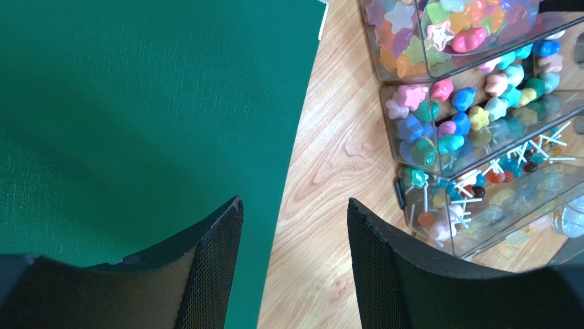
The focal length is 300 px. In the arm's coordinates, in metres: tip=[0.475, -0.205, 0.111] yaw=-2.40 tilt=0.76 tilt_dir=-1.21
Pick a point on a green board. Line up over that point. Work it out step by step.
Green board: at (153, 86)
Going straight down, the gripper lands at: (257, 171)
Error right in the picture ≈ -0.069 m
Error up in the picture ≈ 0.062 m
Picture right, in the arm's axes = (cos(yaw), sin(yaw)) = (cos(-2.40), sin(-2.40)) = (-0.737, -0.675)
Picture up, in the arm's axes = (-sin(yaw), cos(yaw)) = (0.675, -0.737)
Move = error right × picture right + error up × picture up = -0.069 × (-0.737, -0.675) + 0.062 × (0.675, -0.737) = (0.093, 0.001) m
Target = tip + move = (0.475, -0.205) + (0.093, 0.001) = (0.568, -0.204) m
Length of the move = √(0.093² + 0.001²) = 0.093 m
Already lined up (within 0.02 m)? 0.093 ≥ 0.02, so no
